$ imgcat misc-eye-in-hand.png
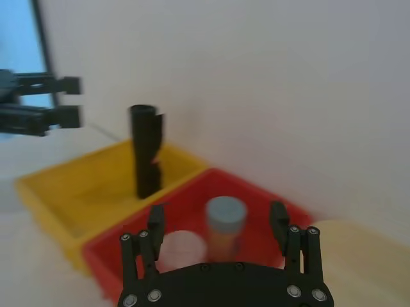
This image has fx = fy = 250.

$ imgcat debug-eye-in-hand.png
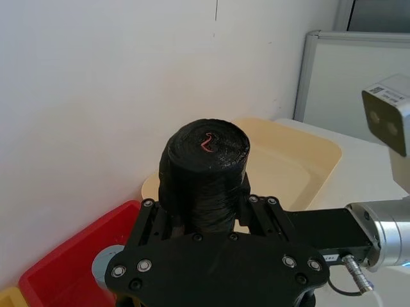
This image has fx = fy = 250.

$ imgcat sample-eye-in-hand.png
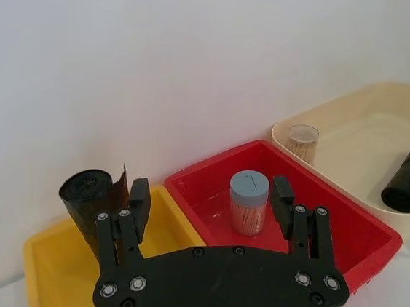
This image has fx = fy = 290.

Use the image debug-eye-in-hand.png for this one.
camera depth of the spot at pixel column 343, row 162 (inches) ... 23
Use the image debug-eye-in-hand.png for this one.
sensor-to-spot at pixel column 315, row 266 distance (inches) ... 4
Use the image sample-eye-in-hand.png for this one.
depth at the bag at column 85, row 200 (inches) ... 10
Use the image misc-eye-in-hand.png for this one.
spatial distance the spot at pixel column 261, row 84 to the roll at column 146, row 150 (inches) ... 8
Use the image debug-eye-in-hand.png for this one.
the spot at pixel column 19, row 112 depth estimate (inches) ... 11
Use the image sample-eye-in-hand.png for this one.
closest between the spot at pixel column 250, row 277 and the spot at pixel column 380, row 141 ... spot at pixel column 250, row 277
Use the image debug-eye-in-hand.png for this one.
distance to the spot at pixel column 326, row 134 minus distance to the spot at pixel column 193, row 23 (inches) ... 11
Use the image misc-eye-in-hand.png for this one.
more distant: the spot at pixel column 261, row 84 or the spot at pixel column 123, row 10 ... spot at pixel column 123, row 10
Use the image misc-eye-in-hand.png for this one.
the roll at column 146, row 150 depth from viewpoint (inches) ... 15
